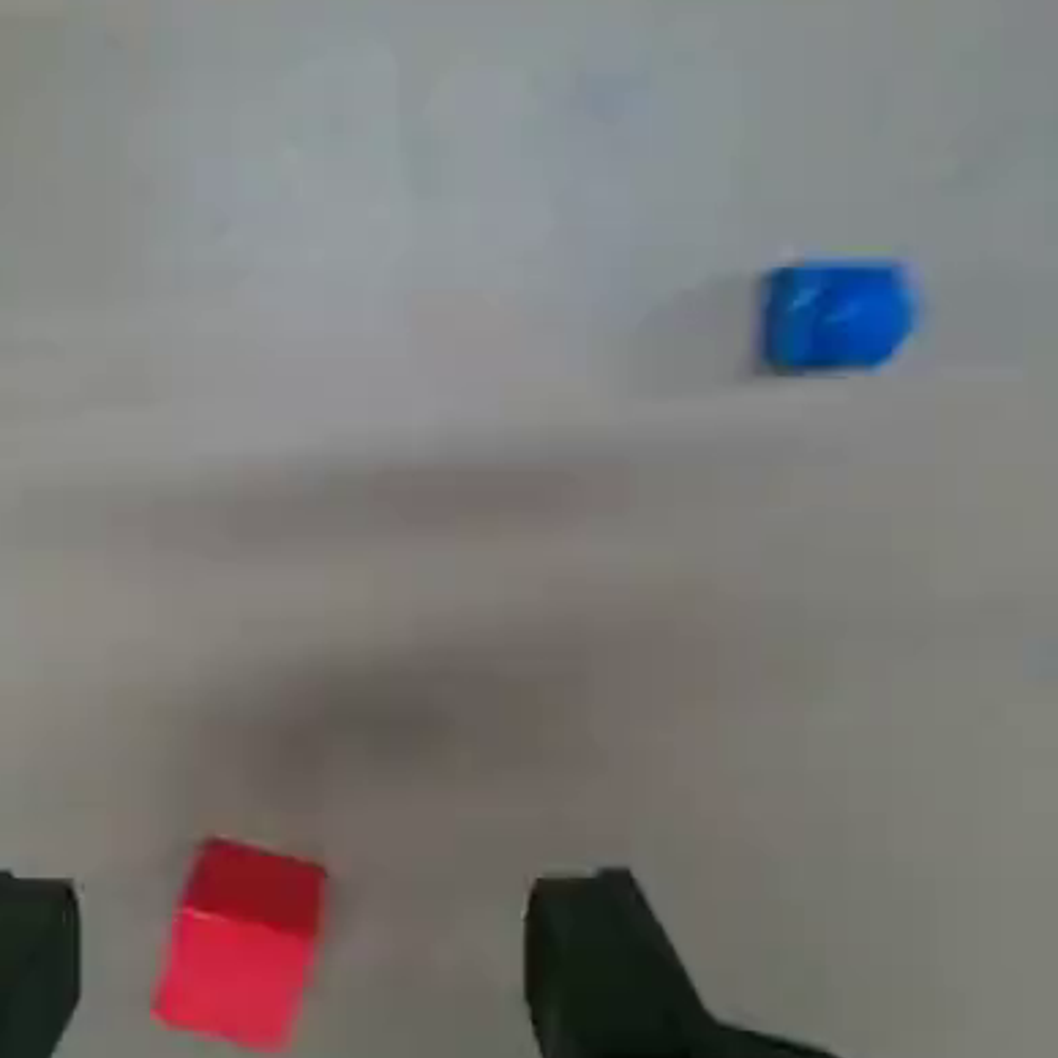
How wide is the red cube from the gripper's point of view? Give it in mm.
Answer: About 51 mm
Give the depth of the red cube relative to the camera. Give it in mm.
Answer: About 362 mm
